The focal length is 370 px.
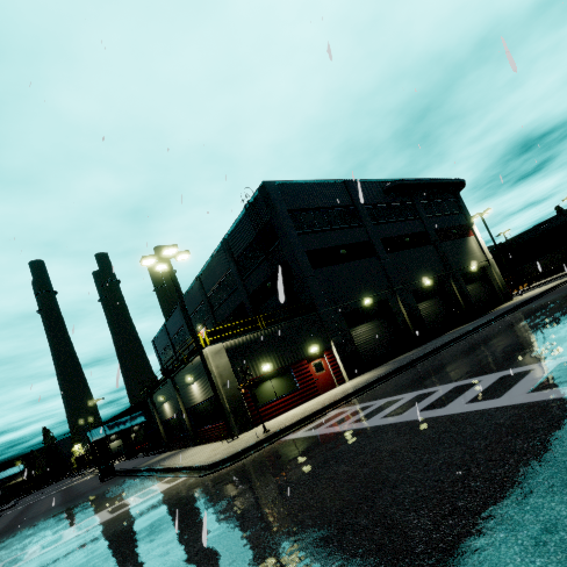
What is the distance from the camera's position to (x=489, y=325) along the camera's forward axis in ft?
75.5

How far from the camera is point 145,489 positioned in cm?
1595

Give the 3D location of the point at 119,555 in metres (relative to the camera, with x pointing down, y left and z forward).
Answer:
(5.72, 3.41, 7.74)

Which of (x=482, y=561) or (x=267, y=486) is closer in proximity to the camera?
(x=482, y=561)

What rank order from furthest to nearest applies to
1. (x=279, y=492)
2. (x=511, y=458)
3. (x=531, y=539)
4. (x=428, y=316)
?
(x=428, y=316), (x=279, y=492), (x=511, y=458), (x=531, y=539)

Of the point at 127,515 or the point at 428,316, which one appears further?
the point at 428,316

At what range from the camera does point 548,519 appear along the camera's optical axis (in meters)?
2.95

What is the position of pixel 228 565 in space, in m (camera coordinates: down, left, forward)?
(3.89, 0.75, 4.95)

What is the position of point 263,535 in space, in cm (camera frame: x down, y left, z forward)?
(383, 30, 545)

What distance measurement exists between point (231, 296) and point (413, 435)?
93.4 feet

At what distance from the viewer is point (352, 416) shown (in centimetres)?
1202

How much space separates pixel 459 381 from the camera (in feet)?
33.4

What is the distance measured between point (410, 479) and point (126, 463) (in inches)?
1803

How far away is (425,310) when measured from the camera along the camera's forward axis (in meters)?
30.5

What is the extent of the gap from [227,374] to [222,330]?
1260 centimetres

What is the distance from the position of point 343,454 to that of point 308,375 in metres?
14.5

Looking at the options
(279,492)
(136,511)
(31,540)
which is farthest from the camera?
(31,540)

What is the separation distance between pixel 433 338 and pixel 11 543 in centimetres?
2874

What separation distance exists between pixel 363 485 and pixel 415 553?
240 cm

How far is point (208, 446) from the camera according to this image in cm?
2004

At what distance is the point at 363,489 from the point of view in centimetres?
547

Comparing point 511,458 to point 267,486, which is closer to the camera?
point 511,458

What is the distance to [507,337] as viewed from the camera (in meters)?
14.7
